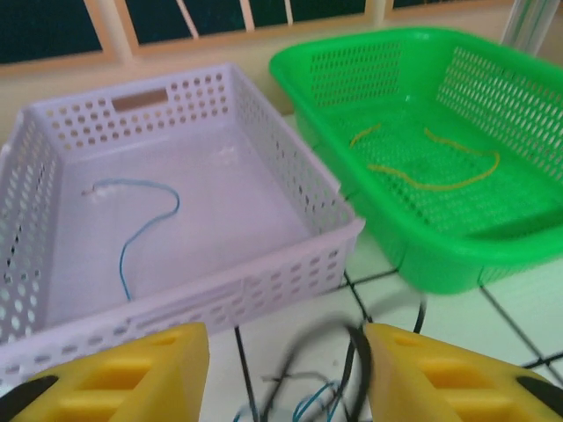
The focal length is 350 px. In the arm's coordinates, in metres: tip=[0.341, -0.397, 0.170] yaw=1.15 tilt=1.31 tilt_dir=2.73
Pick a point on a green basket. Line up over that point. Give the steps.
Green basket: at (457, 259)
Going straight down, the gripper lands: below the image
Error right in the image ~ 0.096 m
Error up in the image ~ 0.081 m
Image right, in the arm's axes = (cos(yaw), sin(yaw)) = (cos(1.15), sin(1.15)) = (0.408, 0.913)
Image up, in the arm's axes = (-sin(yaw), cos(yaw)) = (-0.913, 0.408)
Move = error right * image right + error up * image up = 0.096 * (0.408, 0.913) + 0.081 * (-0.913, 0.408) = (-0.035, 0.121) m
Goal = tip + move = (0.341, -0.397) + (-0.035, 0.121) = (0.306, -0.276) m
Length of the move = sqrt((-0.035)**2 + 0.121**2) = 0.126 m
Already lined up (within 0.02 m)? 0.126 >= 0.02, so no
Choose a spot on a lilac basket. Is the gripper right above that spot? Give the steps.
Lilac basket: at (220, 294)
Going straight down, the gripper lands: below the image
Error right in the image ~ -0.043 m
Error up in the image ~ 0.086 m
Image right, in the arm's axes = (cos(yaw), sin(yaw)) = (cos(1.15), sin(1.15)) = (0.408, 0.913)
Image up, in the arm's axes = (-sin(yaw), cos(yaw)) = (-0.913, 0.408)
Move = error right * image right + error up * image up = -0.043 * (0.408, 0.913) + 0.086 * (-0.913, 0.408) = (-0.096, -0.004) m
Goal = tip + move = (0.341, -0.397) + (-0.096, -0.004) = (0.245, -0.401) m
Length of the move = sqrt((-0.096)**2 + (-0.004)**2) = 0.096 m
Lined up (within 0.02 m)? 0.096 >= 0.02, so no
